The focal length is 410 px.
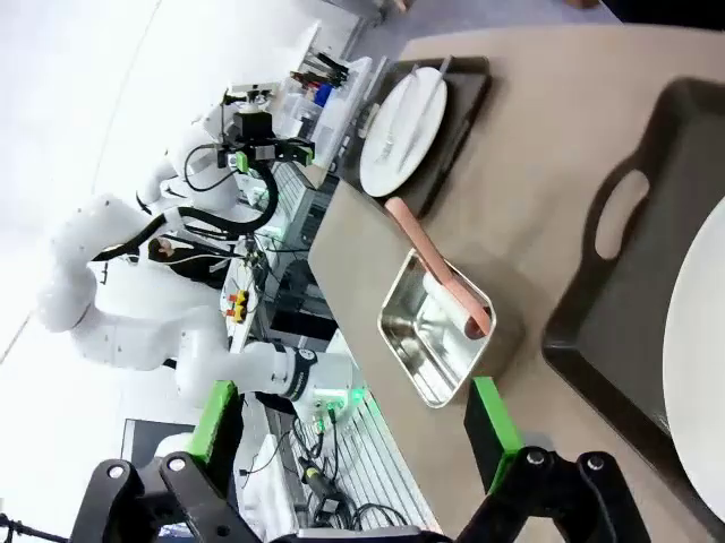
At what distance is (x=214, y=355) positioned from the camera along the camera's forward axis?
2.538 ft

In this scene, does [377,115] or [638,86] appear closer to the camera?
[638,86]

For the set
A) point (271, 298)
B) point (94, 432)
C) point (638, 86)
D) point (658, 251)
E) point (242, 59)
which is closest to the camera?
point (658, 251)

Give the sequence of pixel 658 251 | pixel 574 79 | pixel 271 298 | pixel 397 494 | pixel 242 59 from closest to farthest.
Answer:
pixel 658 251, pixel 574 79, pixel 397 494, pixel 271 298, pixel 242 59

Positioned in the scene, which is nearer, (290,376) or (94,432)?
(290,376)

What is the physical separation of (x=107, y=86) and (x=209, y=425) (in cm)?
526.7

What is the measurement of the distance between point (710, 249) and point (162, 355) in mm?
878

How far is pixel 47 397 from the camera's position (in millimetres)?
2697

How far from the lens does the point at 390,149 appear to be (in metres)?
0.733

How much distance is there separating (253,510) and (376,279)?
1011 millimetres

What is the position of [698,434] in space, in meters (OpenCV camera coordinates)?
(0.228, 0.108, 0.197)

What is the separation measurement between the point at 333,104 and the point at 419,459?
1.808 metres

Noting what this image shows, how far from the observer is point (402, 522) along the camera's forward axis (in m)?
0.652

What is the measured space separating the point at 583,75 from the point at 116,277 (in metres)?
4.661

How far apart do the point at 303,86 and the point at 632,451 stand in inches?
89.84

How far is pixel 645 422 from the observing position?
24.8 cm

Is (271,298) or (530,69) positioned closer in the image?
(530,69)

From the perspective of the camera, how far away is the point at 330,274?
0.856 meters

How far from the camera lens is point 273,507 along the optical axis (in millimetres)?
1060

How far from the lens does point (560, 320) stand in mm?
343

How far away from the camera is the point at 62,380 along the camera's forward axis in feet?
9.499

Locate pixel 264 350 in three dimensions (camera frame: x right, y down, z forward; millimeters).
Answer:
(-215, 158, 862)

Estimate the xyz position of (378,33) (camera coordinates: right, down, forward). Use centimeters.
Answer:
(15.6, -257.3, 381.0)
